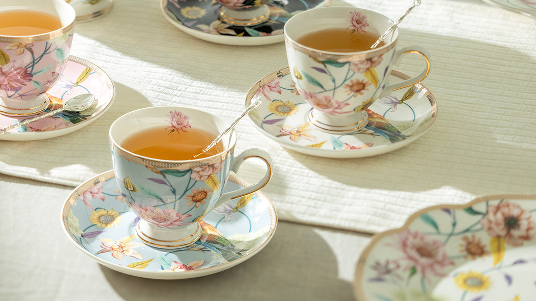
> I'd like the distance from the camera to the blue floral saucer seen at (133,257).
68.3 cm
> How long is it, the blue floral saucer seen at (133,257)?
14.0 cm
